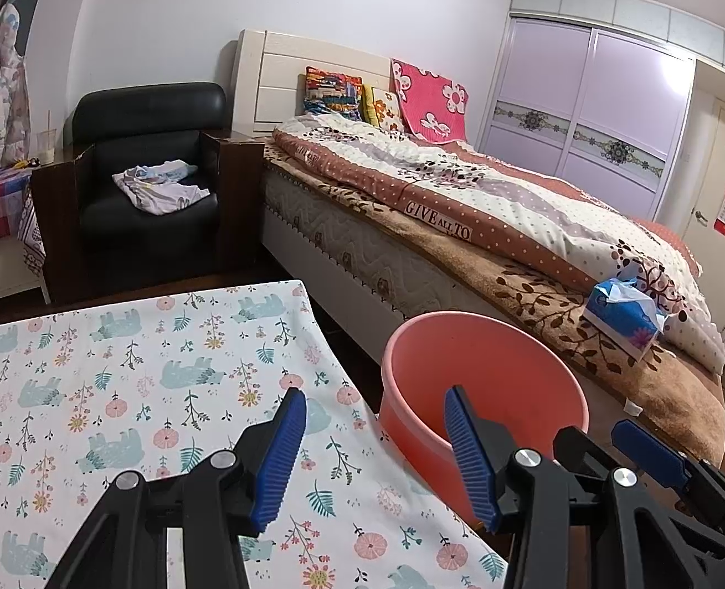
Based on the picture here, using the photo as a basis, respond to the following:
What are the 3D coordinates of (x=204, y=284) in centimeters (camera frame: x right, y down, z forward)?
(-62.9, -4.3, 126.0)

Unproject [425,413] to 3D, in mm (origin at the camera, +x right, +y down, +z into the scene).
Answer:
(87, 166, 449)

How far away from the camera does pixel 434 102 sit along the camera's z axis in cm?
219.1

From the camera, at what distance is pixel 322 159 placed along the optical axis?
1047 mm

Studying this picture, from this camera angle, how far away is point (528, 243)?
598 mm

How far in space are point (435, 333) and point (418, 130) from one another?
6.485 feet

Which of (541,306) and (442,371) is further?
(541,306)

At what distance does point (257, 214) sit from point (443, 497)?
4.162ft

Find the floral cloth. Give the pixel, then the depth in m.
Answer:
(103, 376), 0.258 m

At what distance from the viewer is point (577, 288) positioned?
1.838 feet

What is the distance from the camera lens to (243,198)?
1236 mm

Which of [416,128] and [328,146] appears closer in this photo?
[328,146]

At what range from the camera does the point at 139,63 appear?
1.154 meters

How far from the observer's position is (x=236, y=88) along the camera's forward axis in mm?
1455

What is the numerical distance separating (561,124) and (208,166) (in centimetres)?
266.2

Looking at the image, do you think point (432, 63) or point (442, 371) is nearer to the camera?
point (442, 371)

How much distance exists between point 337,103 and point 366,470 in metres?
1.891

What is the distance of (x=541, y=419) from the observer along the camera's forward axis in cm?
35.2
